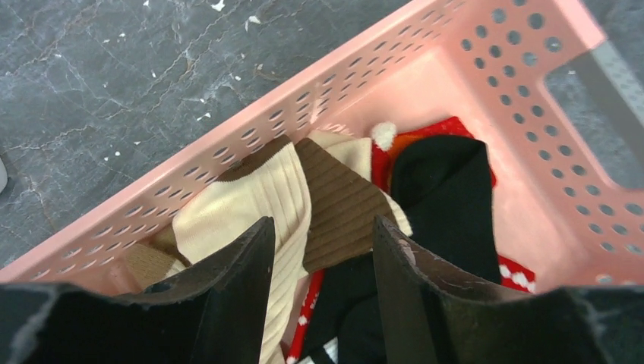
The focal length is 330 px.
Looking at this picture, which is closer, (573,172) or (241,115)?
(241,115)

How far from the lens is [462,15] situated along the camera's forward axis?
190 mm

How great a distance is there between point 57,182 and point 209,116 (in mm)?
101

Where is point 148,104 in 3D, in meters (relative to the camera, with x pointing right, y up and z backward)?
(-0.115, 0.051, -0.210)

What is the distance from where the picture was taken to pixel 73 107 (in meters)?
0.20

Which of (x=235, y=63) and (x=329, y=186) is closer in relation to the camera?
(x=329, y=186)

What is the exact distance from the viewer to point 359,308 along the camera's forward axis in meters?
0.19

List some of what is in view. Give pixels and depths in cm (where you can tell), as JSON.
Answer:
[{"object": "black sock", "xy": [448, 189], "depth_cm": 20.1}, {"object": "beige-and-brown sock", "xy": [334, 197], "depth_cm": 18.9}, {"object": "pink basket", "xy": [319, 106]}]

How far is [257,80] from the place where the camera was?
0.716 feet

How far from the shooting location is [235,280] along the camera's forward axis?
0.273ft

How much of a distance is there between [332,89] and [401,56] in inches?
2.32

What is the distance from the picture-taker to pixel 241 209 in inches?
7.41

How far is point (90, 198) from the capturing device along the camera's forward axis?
0.20 m

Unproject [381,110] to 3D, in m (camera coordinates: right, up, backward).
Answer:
(0.037, 0.049, -0.222)

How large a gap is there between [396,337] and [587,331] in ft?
0.24

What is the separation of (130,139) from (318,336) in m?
0.17

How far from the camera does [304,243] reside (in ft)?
0.63

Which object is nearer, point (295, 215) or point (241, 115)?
point (241, 115)
